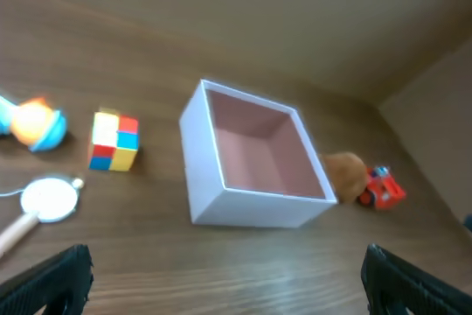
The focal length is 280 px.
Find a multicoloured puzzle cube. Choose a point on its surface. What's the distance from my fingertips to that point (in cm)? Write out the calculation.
Where the fingertips would meet: pixel (225, 258), depth ≈ 9.5 cm
Multicoloured puzzle cube: pixel (114, 150), depth ≈ 33.0 cm
Ahead = object depth - fingertip depth = 33.0 - 9.5 = 23.5 cm
Right of the fingertips ≈ -13.2 cm
Down from the fingertips ≈ -4.3 cm
Distance = sqrt(ahead^2 + right^2 + down^2) = sqrt(23.5^2 + (-13.2)^2 + (-4.3)^2) = 27.3 cm
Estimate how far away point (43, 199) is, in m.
0.291
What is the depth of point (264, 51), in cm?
73.9
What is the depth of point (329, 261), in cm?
45.2
